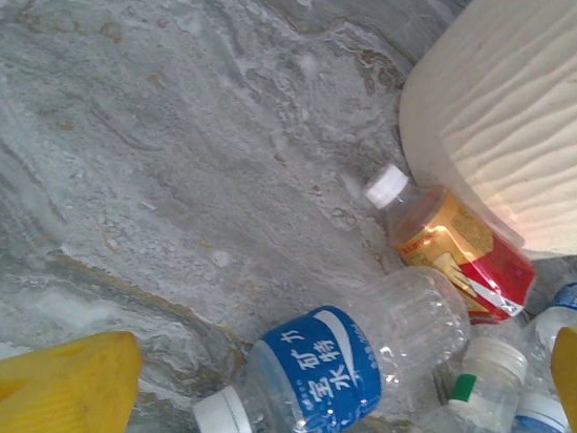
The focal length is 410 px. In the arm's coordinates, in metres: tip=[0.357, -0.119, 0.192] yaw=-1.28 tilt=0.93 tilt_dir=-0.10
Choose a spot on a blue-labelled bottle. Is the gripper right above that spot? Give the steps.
Blue-labelled bottle: at (323, 366)
Where the gripper would land: (206, 360)
Offset right in the picture ≈ 0.045 m
Offset up in the picture ≈ -0.003 m
Picture right, in the arm's axes = (cos(yaw), sin(yaw)) = (cos(-1.28), sin(-1.28)) = (0.287, -0.958)
Picture up, in the arm's axes = (-sin(yaw), cos(yaw)) = (0.958, 0.287)
Move = offset right · picture right + offset up · picture up = 0.045 · (0.287, -0.958) + (-0.003) · (0.958, 0.287) = (0.010, -0.044) m
Target = tip + move = (0.357, -0.119) + (0.010, -0.044) = (0.367, -0.163) m
Distance to move = √(0.010² + (-0.044)²) = 0.045 m
Lined up (within 0.02 m)? 0.045 ≥ 0.02, so no
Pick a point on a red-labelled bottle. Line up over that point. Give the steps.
Red-labelled bottle: at (457, 255)
Where the gripper would land: (206, 360)
Offset right in the picture ≈ 0.144 m
Offset up in the picture ≈ 0.066 m
Picture right, in the arm's axes = (cos(yaw), sin(yaw)) = (cos(-1.28), sin(-1.28)) = (0.287, -0.958)
Picture up, in the arm's axes = (-sin(yaw), cos(yaw)) = (0.958, 0.287)
Move = offset right · picture right + offset up · picture up = 0.144 · (0.287, -0.958) + 0.066 · (0.958, 0.287) = (0.105, -0.119) m
Target = tip + move = (0.357, -0.119) + (0.105, -0.119) = (0.462, -0.238) m
Distance to move = √(0.105² + (-0.119)²) = 0.159 m
Lined up already (within 0.02 m)? 0.159 ≥ 0.02, so no
